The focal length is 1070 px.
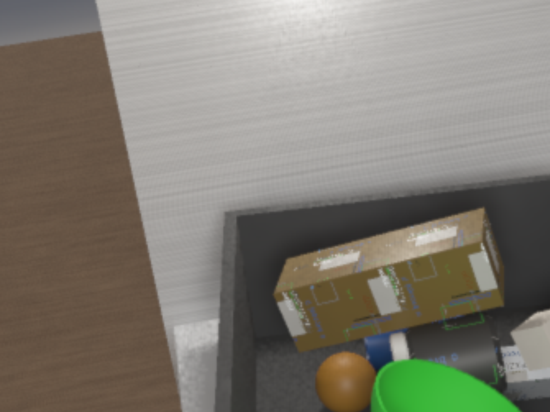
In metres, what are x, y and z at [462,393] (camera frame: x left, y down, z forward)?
(-0.172, 0.172, 0.964)

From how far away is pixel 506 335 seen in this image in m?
1.23

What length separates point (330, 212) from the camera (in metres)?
1.22

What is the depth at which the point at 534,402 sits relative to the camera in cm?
111.2

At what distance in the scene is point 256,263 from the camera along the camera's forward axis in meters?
1.25

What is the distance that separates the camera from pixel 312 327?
1.03m

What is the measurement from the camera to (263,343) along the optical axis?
127.7 centimetres

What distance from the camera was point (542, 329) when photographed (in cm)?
98.7

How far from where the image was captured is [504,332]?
48.65 inches
